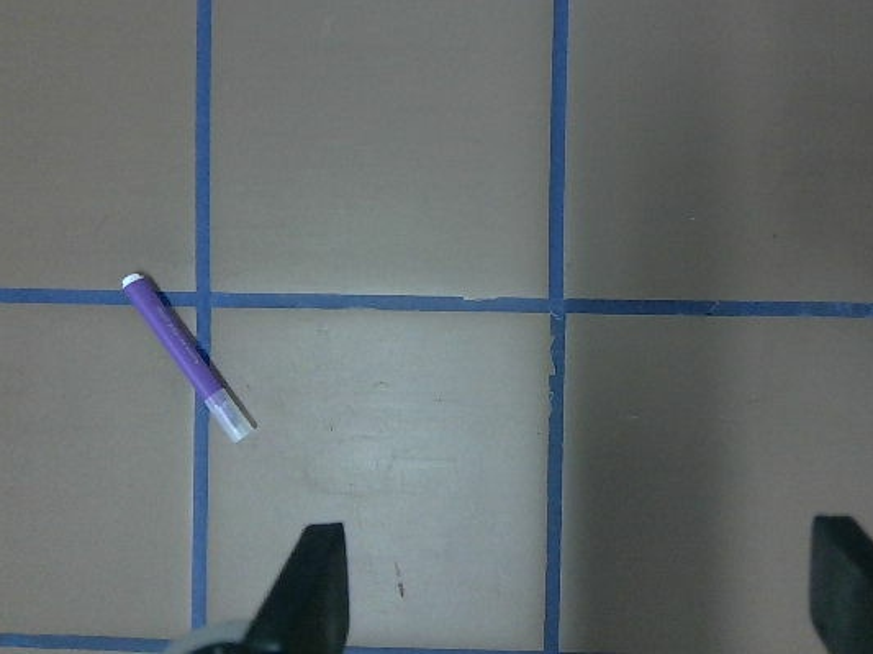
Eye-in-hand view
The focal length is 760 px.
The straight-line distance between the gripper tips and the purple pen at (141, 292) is 17.6 in.
